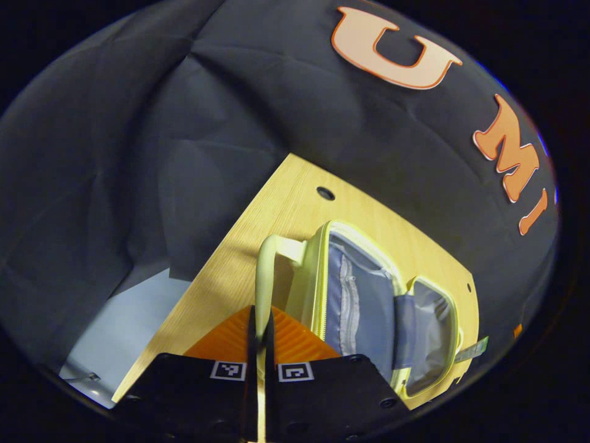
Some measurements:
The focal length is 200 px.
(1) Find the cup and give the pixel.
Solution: not in this picture
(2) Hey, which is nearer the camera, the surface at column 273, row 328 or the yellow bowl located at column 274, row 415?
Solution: not in view
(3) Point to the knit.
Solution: not in view
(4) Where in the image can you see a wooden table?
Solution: column 238, row 259
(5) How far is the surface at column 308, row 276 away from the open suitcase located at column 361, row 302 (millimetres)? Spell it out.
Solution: one hundred twelve millimetres
